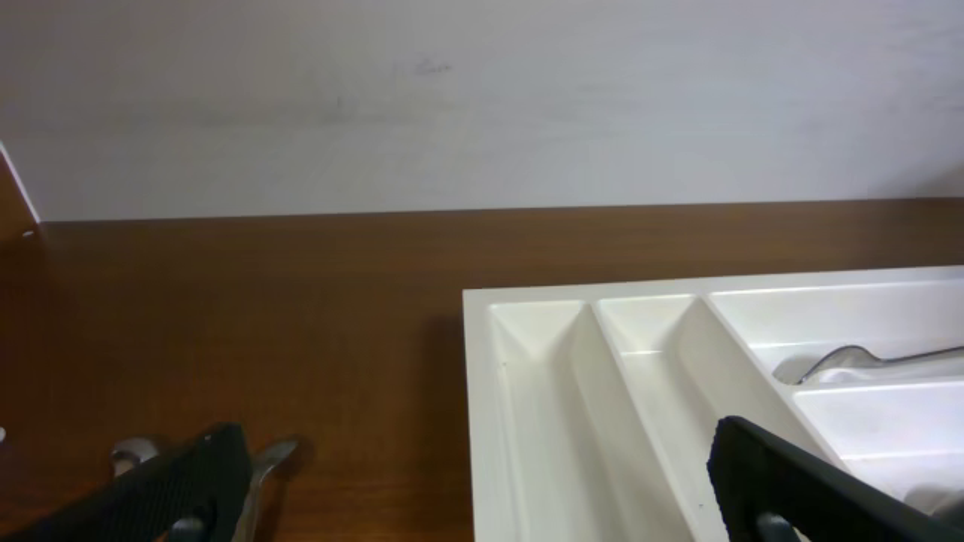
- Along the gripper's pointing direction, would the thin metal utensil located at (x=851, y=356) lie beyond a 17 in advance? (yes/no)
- No
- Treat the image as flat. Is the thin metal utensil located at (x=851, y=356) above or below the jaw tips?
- Above
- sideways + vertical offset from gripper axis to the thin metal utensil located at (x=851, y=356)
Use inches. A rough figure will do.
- Right by 11 in, down by 6 in
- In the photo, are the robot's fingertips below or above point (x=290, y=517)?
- Above
